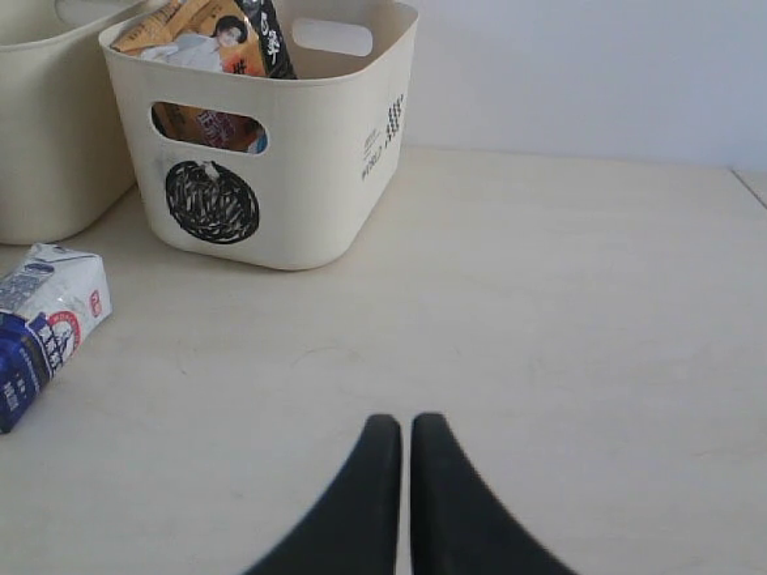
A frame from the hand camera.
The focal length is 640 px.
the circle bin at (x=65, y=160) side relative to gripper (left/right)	left
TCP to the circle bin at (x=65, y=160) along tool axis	0.348 m
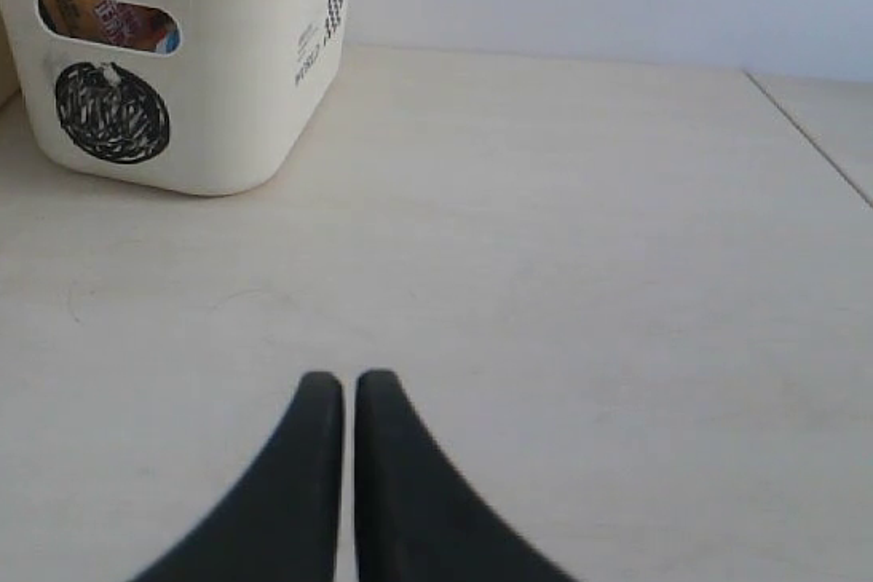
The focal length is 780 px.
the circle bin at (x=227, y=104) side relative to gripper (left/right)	left
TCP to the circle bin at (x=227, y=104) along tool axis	0.315 m
